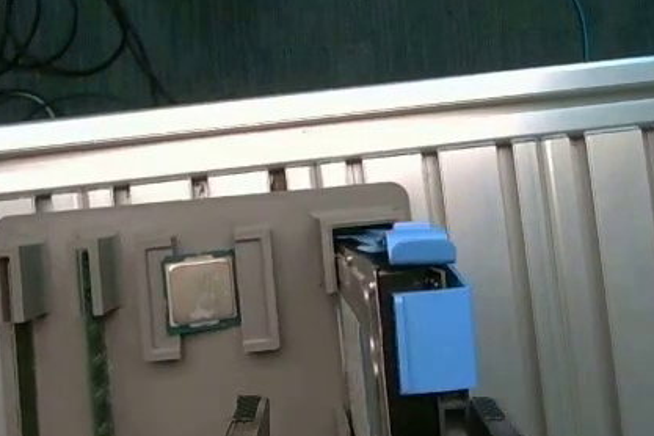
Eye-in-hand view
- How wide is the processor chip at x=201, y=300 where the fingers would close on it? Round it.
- Approx. 3 centimeters.
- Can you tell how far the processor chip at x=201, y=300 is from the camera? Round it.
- Approx. 30 centimeters.
